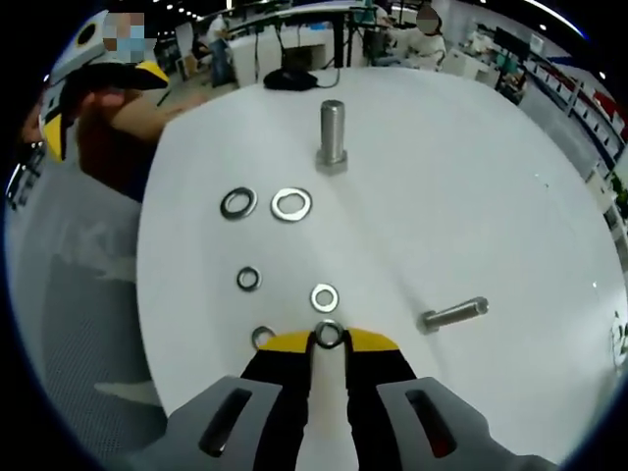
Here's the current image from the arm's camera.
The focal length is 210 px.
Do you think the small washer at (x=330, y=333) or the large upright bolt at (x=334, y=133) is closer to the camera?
The small washer is nearer.

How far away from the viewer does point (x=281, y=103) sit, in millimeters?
Approximately 276 mm.

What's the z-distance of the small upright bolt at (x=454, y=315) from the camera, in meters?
Looks like 0.09 m.

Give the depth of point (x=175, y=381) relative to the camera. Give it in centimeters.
It's roughly 10 cm from the lens.

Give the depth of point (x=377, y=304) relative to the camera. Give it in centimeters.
About 13 cm.

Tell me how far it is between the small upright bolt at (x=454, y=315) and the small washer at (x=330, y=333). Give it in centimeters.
Around 8 cm.

